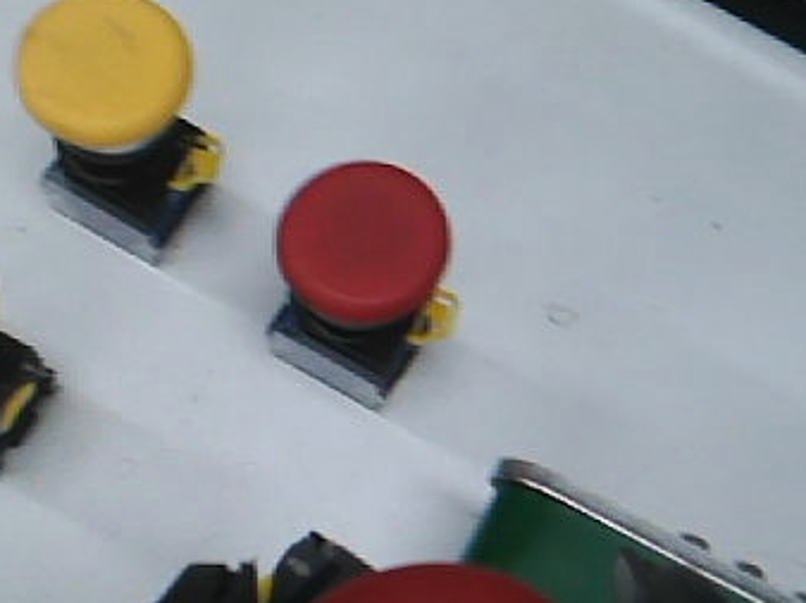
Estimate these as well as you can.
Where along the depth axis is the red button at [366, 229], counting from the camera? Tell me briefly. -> Around 10 in.
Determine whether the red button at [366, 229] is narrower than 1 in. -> Nope
